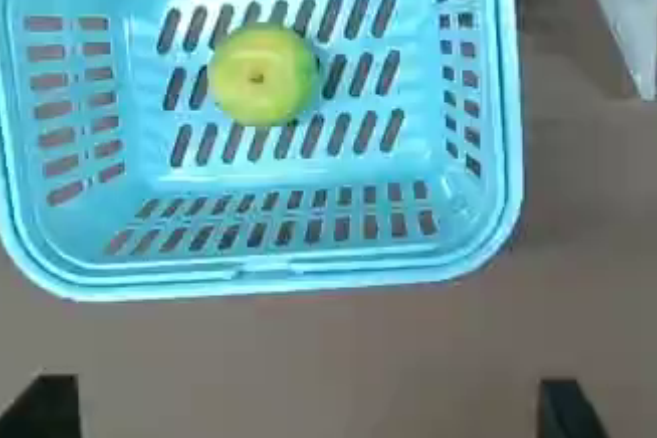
Set the gripper width for the green apple located at (264,75): how wide is it (m)?
0.078 meters.
Give the depth of the green apple located at (264,75) relative to the camera. [m]
0.568 meters.
